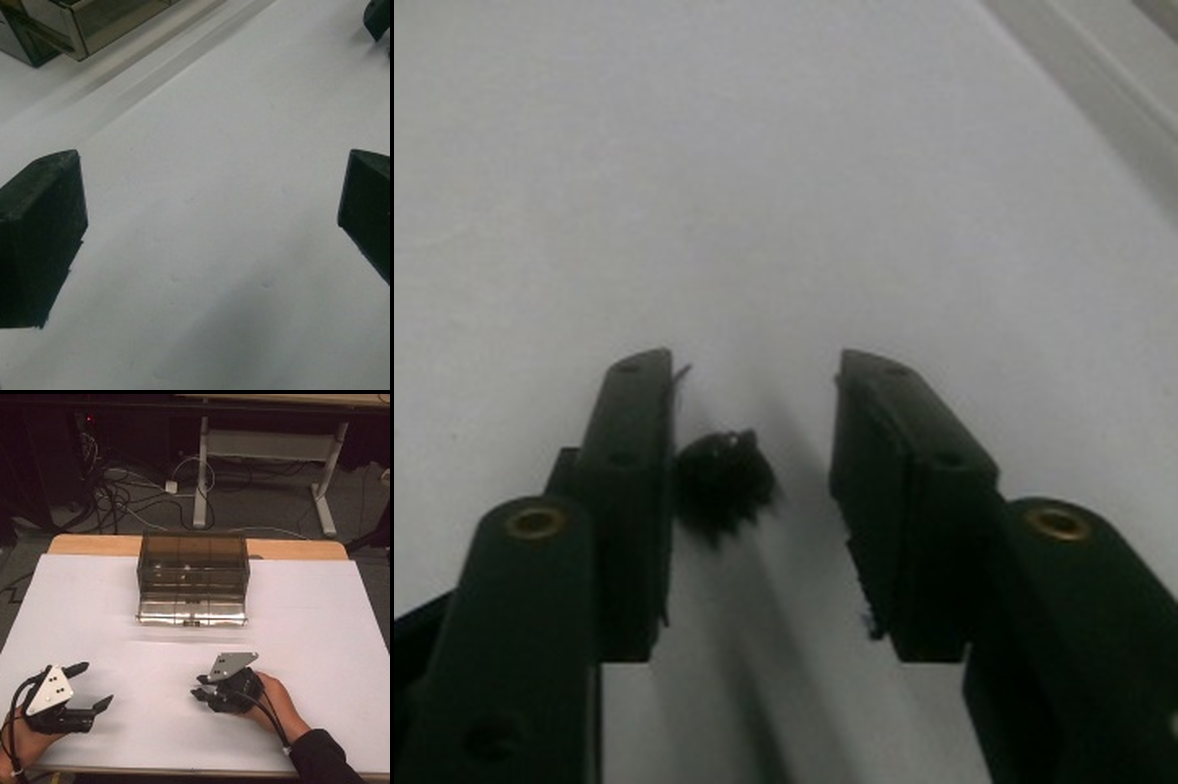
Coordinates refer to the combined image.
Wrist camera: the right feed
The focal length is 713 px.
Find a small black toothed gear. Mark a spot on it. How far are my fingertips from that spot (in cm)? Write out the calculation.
Where the fingertips would meet: pixel (756, 433), depth ≈ 11.2 cm
Small black toothed gear: pixel (721, 485), depth ≈ 11.1 cm
Forward = object depth − fingertip depth = 11.1 − 11.2 = -0.1 cm
Right of the fingertips ≈ -0.5 cm
Down from the fingertips ≈ 0.8 cm
Straight-line distance = √(forward² + right² + down²) = √((-0.1)² + (-0.5)² + 0.8²) = 0.9 cm
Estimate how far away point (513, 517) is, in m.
0.069
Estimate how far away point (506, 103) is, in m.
0.149
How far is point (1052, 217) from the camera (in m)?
0.141
